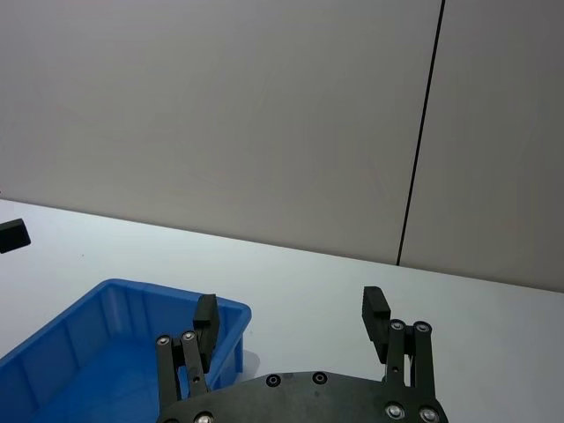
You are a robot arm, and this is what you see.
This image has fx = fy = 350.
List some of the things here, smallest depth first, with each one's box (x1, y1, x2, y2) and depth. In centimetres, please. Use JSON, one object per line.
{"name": "black plastic part", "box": [158, 372, 448, 423], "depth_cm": 8.5}
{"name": "black plastic part", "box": [193, 294, 219, 374], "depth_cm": 13.5}
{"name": "black plastic part", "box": [362, 286, 390, 364], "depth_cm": 13.8}
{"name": "blue plastic bin", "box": [0, 279, 251, 423], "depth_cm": 36.5}

